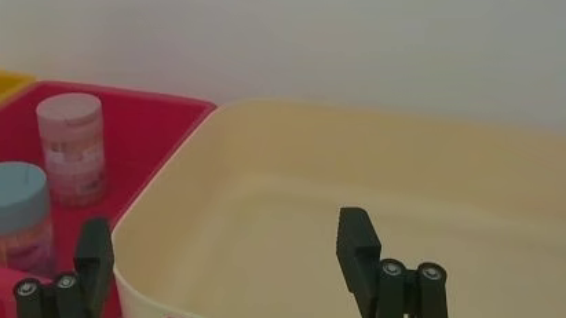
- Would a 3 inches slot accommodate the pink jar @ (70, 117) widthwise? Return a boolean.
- True
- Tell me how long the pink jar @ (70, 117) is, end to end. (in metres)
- 0.089 metres.
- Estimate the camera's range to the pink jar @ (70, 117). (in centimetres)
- 39.9 centimetres.
